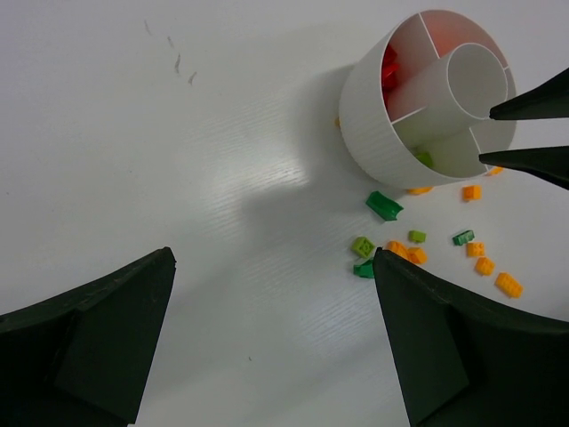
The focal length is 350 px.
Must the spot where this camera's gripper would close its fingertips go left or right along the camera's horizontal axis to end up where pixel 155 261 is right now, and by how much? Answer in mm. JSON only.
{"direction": "left", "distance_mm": 43}

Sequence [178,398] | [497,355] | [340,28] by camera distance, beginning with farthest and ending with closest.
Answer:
[340,28]
[178,398]
[497,355]

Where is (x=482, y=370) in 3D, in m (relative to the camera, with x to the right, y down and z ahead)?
(0.038, 0.031, 0.067)

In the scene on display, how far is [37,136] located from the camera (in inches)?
10.75

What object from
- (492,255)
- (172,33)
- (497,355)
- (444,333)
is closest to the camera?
(497,355)

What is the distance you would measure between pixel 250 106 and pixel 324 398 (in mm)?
290

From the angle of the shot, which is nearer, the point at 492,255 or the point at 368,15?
the point at 368,15

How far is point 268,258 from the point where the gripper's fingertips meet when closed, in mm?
179

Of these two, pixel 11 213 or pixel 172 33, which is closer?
pixel 11 213

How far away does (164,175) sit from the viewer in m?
0.302

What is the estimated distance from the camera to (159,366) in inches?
11.38

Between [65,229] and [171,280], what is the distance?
0.587 ft

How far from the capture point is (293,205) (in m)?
0.338

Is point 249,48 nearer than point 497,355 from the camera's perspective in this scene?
No

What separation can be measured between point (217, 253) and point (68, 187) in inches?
5.17

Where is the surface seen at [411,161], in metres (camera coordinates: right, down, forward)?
(0.099, -0.042, 0.279)

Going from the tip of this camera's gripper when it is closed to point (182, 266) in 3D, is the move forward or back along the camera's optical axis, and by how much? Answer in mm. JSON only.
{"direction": "forward", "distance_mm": 152}

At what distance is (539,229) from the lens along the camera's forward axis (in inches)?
17.46

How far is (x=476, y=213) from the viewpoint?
0.412 metres

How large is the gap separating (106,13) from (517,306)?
1.763 feet

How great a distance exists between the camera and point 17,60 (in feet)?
0.894

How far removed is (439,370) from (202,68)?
313 mm

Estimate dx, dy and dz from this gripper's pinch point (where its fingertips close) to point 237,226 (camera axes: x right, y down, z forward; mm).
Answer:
(-39, -7, 170)

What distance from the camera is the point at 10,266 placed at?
0.261 meters

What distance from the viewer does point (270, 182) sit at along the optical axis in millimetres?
332

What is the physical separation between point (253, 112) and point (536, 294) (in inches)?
16.18

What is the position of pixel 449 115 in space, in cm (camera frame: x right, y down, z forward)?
(12.8, -7.8, 27.4)
